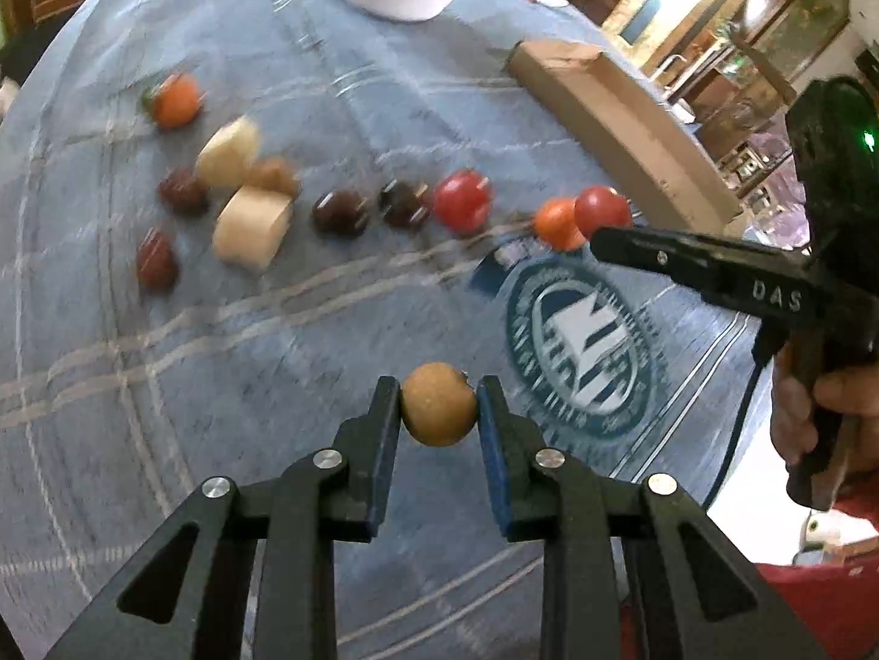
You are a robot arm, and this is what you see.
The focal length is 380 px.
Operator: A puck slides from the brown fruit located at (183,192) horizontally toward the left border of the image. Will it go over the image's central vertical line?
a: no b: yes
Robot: a: no
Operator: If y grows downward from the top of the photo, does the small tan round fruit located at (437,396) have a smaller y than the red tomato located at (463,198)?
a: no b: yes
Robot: a: no
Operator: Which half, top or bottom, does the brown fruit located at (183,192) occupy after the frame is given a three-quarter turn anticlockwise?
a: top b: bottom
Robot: a: top
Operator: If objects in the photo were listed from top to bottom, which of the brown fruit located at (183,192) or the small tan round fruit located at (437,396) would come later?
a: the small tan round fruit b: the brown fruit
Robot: a: the small tan round fruit
